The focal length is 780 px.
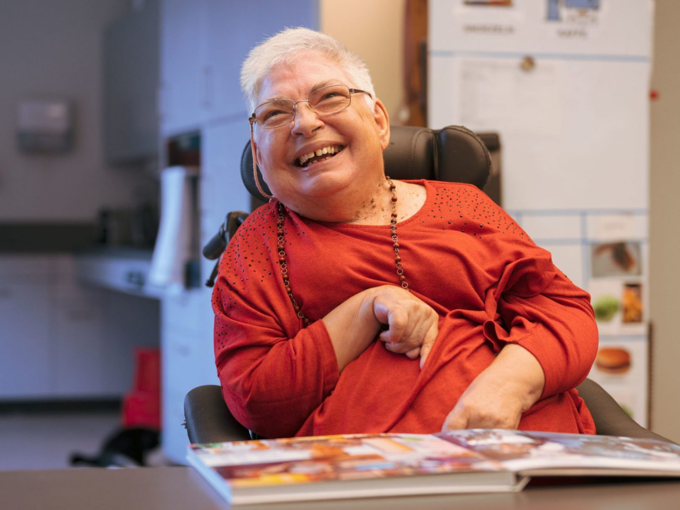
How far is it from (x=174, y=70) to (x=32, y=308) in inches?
75.1

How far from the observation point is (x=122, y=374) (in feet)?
15.7

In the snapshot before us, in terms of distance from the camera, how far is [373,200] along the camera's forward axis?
1266 mm

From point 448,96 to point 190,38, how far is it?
5.10ft

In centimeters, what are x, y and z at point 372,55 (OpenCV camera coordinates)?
(11, -66, 256)

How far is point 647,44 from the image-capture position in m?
2.32

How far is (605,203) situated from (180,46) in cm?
207

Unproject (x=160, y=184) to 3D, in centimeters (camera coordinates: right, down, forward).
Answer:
(-114, -45, 497)

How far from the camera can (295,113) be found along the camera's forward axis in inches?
46.9

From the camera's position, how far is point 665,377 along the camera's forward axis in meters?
2.83

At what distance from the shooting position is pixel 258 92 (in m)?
1.23

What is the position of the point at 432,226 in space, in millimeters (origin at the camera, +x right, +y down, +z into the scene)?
(148, -45, 1239)

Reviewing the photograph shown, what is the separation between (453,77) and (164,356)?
210cm

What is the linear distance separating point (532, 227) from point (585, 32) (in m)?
0.59

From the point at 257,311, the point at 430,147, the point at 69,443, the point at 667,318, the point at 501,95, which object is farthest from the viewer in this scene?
the point at 69,443

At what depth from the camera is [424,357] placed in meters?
1.09

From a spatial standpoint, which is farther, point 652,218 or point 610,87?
point 652,218

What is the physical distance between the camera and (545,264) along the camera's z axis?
117 centimetres

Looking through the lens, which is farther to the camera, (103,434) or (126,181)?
(126,181)

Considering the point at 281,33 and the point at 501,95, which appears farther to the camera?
the point at 501,95

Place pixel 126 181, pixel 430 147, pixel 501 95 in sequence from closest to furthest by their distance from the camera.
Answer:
1. pixel 430 147
2. pixel 501 95
3. pixel 126 181

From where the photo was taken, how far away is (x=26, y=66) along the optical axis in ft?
16.5

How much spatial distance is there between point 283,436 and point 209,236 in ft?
7.12
